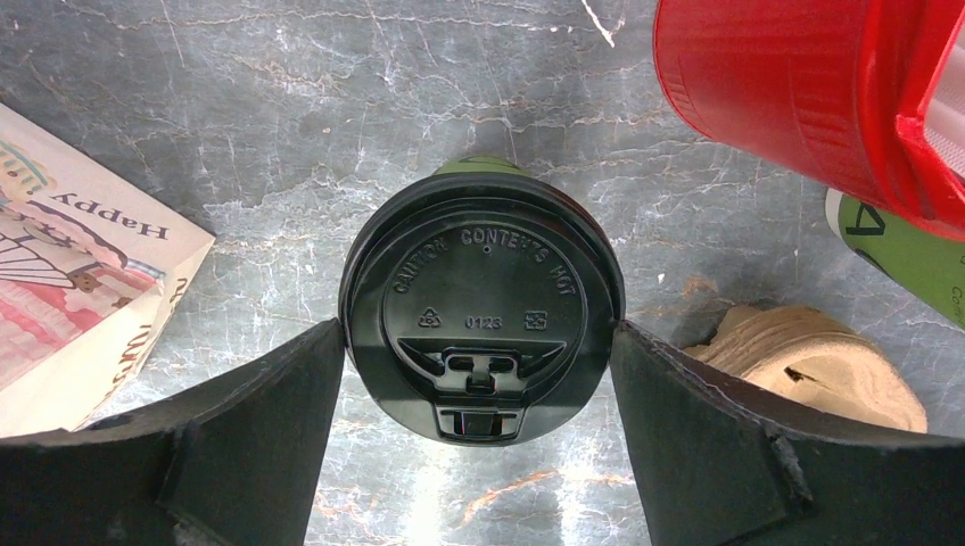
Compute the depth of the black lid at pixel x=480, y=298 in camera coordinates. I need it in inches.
5.6in

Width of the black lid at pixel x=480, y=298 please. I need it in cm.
8.3cm

